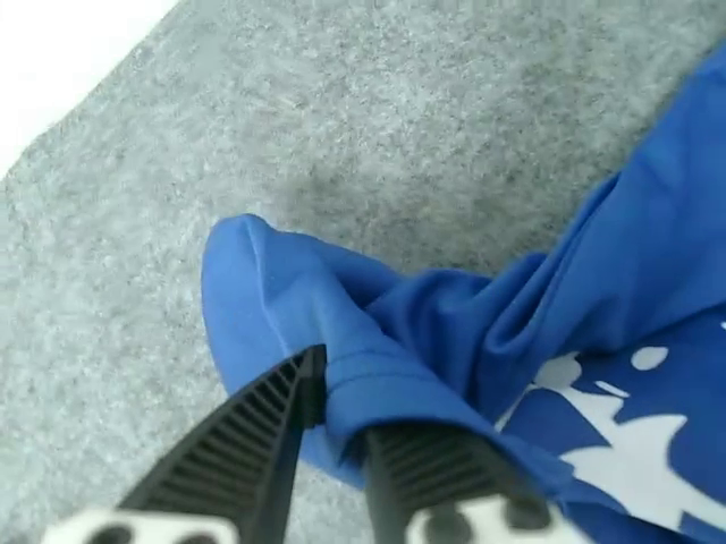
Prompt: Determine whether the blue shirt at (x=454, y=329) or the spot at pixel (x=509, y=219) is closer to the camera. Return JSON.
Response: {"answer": "blue shirt at (x=454, y=329)"}

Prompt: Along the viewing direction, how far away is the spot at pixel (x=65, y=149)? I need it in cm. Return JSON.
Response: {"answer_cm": 29.2}

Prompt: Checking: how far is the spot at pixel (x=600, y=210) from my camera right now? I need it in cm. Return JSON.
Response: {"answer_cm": 15.3}

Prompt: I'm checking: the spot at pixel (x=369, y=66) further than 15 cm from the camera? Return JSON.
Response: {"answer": true}

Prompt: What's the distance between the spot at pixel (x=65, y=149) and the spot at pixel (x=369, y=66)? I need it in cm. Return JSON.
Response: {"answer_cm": 18.4}

